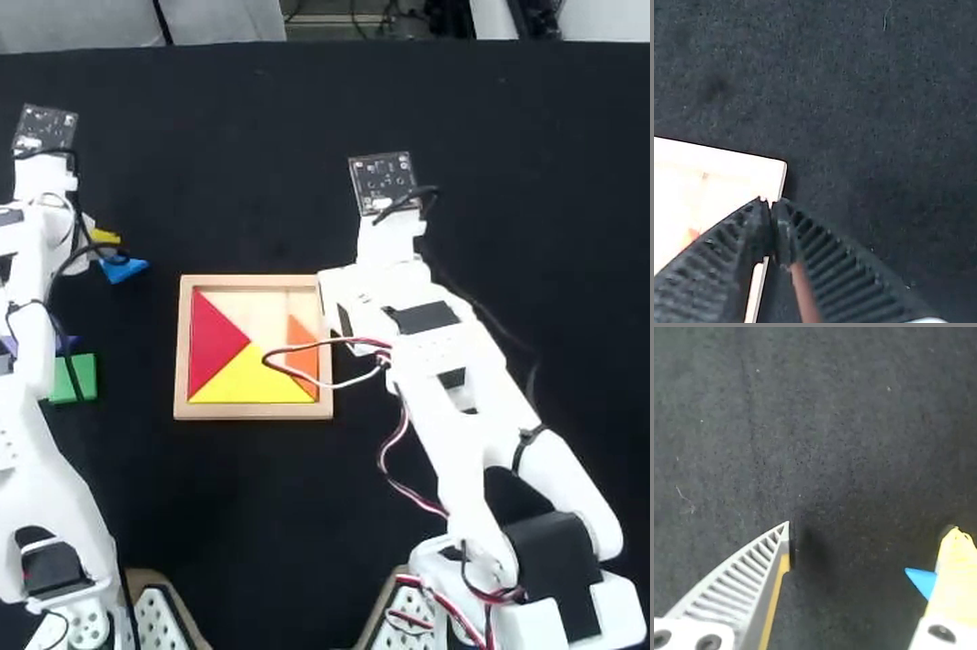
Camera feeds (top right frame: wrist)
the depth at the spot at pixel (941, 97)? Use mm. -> 176
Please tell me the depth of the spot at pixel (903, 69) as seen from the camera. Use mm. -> 179
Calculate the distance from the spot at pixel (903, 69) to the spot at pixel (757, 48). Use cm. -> 6.4
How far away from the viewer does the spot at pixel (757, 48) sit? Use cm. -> 18.3
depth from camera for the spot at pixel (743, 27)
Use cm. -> 18.5
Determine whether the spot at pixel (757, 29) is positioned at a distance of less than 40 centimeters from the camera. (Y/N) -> Y
